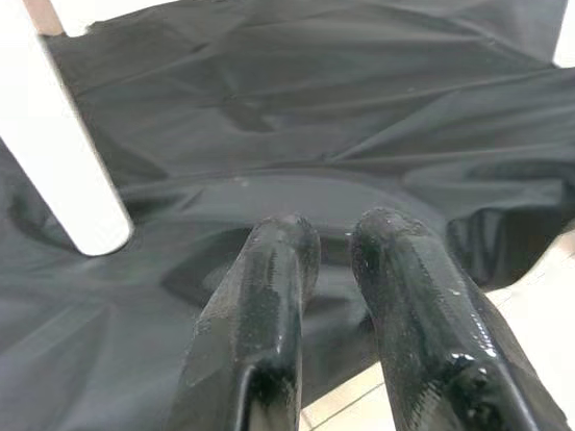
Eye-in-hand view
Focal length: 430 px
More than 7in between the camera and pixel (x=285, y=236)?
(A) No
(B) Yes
(A)
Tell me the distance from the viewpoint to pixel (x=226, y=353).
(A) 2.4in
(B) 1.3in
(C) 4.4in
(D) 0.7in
(A)
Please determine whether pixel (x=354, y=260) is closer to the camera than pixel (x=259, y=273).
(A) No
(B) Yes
(A)
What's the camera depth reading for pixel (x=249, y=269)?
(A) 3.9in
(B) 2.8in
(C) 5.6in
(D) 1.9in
(B)
